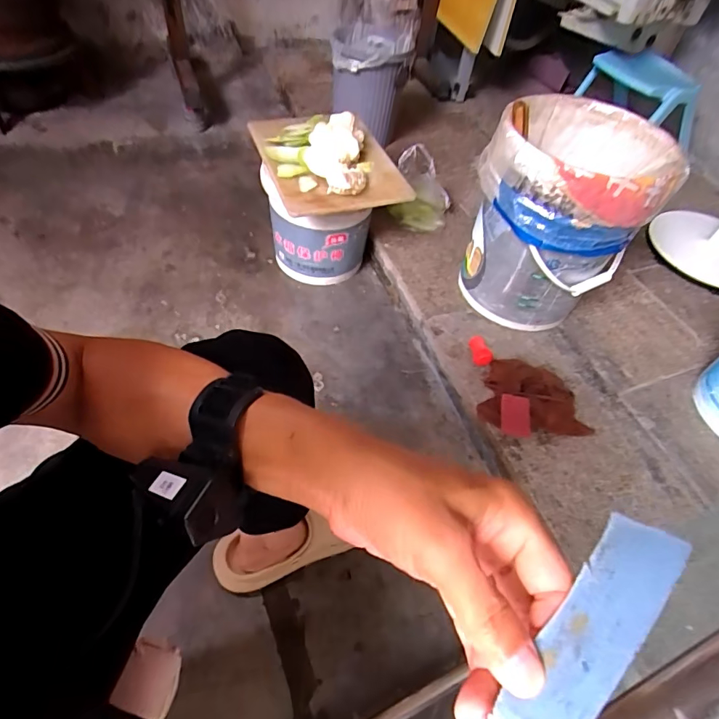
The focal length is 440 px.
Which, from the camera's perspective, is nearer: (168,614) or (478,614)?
(478,614)

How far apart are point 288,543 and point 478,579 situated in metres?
0.538

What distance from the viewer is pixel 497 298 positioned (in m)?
0.953

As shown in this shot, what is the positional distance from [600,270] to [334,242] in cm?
56.2

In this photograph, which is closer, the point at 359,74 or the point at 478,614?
the point at 478,614

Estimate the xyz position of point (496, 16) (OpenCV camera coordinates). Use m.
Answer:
(0.466, -1.169, 1.504)

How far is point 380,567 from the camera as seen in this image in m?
0.738

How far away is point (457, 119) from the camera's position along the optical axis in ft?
5.244

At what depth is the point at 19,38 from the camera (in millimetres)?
1207

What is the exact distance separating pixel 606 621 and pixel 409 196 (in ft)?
2.882

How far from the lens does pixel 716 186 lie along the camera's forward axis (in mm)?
1502

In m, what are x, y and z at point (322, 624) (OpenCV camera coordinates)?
(-0.057, 0.403, 0.672)

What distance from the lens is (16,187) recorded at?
1.236 metres

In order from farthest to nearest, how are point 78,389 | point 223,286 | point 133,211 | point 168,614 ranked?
point 133,211
point 223,286
point 168,614
point 78,389

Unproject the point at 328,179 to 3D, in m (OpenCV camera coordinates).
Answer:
(-0.066, -0.384, 0.944)

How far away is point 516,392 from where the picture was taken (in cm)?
85.2

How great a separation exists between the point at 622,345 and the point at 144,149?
1.521 meters

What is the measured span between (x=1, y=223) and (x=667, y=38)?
84.28 inches

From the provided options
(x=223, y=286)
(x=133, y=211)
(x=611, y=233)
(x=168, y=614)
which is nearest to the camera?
(x=168, y=614)

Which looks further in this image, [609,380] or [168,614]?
[609,380]

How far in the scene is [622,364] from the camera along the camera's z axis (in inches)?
37.73

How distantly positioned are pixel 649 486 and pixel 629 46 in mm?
1564

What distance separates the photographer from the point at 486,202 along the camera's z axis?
878mm
